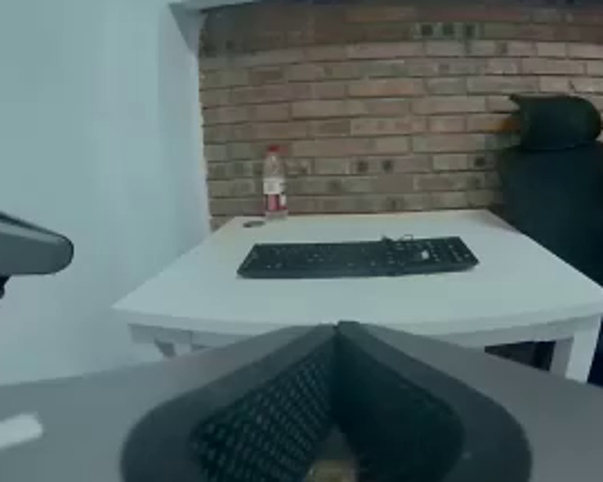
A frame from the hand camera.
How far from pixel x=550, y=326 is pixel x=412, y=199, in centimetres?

Estimated: 61.1 centimetres.

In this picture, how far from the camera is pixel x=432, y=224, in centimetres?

I'd say 86.3 centimetres.

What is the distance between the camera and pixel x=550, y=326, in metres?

Close to 0.440 metres.

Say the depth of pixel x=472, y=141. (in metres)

About 0.902 metres.

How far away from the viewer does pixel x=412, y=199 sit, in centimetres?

Pixel x=412, y=199 sits about 98.9 centimetres away.

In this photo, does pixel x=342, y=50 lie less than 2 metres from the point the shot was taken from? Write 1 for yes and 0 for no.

1

